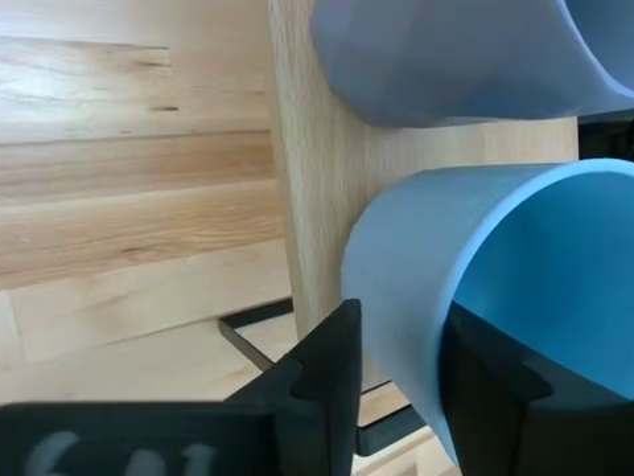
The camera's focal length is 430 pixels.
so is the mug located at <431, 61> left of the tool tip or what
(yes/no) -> No
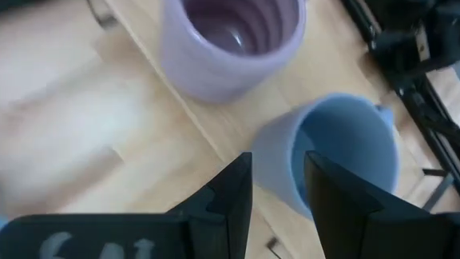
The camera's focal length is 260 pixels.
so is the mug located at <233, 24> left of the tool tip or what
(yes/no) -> Yes
